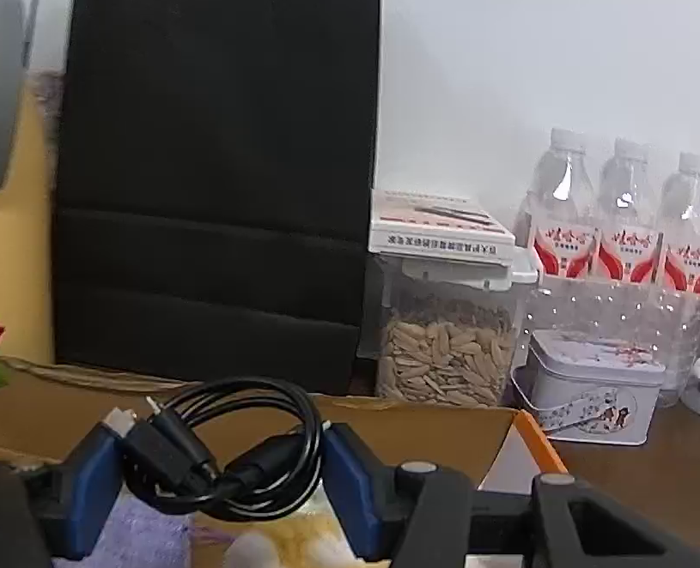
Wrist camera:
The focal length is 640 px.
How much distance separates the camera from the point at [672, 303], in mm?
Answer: 517
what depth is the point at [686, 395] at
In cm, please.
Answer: 55.3
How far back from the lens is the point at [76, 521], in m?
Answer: 0.086
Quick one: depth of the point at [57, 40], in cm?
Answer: 55.0
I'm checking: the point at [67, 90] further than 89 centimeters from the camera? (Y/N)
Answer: N.
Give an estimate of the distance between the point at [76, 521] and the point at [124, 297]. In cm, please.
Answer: 42.5
